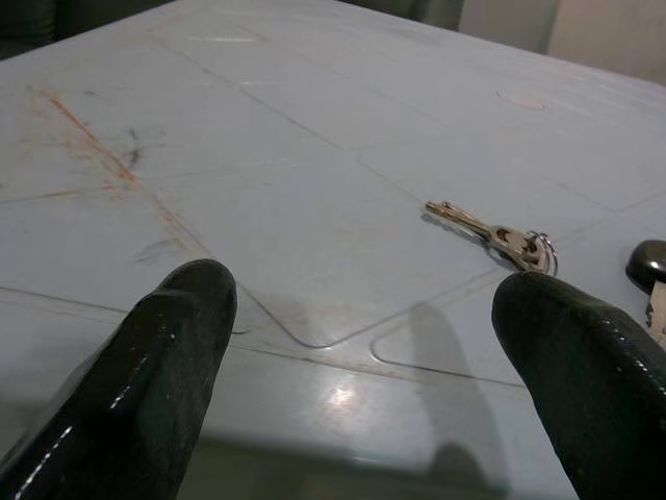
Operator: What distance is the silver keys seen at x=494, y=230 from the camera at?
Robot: That's 19.5 cm.
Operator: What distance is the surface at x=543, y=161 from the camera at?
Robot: That's 29.6 cm.
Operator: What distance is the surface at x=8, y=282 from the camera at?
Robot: That's 12.2 cm.
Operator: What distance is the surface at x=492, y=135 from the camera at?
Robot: That's 31.7 cm.
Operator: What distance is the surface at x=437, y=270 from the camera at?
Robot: That's 17.0 cm.
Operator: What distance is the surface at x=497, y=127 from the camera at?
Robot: That's 33.7 cm.
